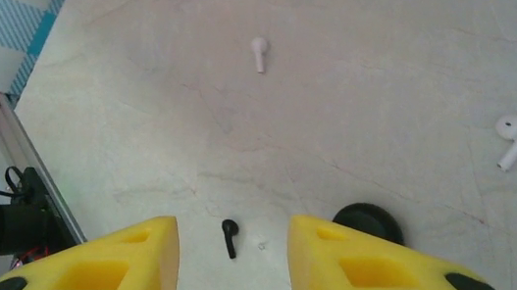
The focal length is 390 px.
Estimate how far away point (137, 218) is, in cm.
41.8
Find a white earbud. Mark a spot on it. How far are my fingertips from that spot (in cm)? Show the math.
Where the fingertips would meet: pixel (232, 235), depth: about 9.3 cm
White earbud: pixel (512, 127), depth: about 22.9 cm
Forward = object depth - fingertip depth = 22.9 - 9.3 = 13.6 cm
Right of the fingertips: about 17.0 cm
Down from the fingertips: about -1.3 cm
Straight-line distance = sqrt(forward^2 + right^2 + down^2) = sqrt(13.6^2 + 17.0^2 + (-1.3)^2) = 21.8 cm
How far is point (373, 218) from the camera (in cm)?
25.5
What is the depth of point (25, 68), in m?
0.729
